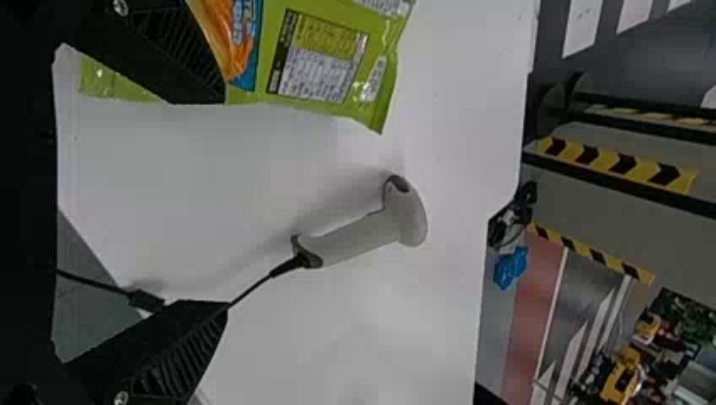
Measure how far point (81, 294) and point (615, 102) are from each other. Report lengths in metres. Roughly is fine. Answer: 2.9 m.
Measure how far point (576, 375) and point (421, 61) are from each other. Report lengths in metres. Roughly is fine. Answer: 7.7 m.
Measure how far point (549, 351) and point (416, 323) are from each other. Report lengths in metres. Roughly is fine. Answer: 4.9 m.
